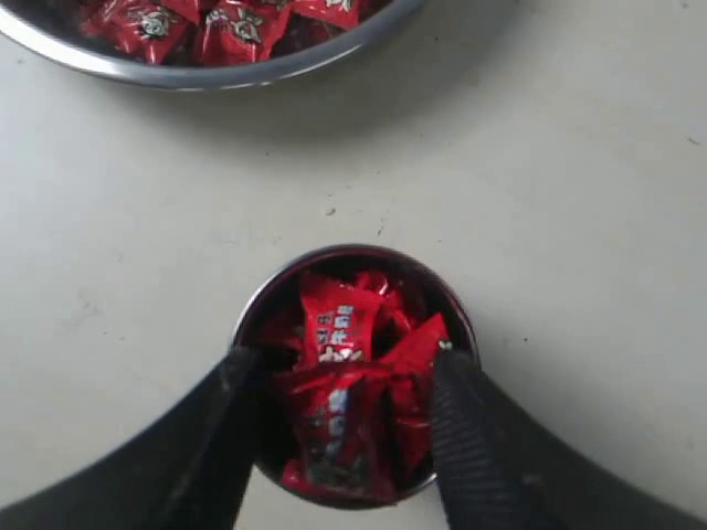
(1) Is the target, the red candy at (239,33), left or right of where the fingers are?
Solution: That's left.
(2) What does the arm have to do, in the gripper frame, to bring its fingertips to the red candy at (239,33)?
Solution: It's 4.1 centimeters to the left, 7.3 centimeters up and 12.0 centimeters forward in the gripper's frame.
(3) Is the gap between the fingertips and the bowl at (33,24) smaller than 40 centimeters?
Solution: Yes.
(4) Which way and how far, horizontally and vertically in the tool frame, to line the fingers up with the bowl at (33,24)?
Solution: To line the gripper up with the bowl at (33,24) in its own frame, it should move 10.7 centimeters to the left and 7.6 centimeters up.
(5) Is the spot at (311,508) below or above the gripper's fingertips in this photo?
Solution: The spot at (311,508) appears below the gripper's fingertips in the photo.
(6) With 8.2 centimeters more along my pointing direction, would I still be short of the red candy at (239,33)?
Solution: Yes.
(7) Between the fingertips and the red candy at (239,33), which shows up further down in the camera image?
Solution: The fingertips are further down in the camera image.
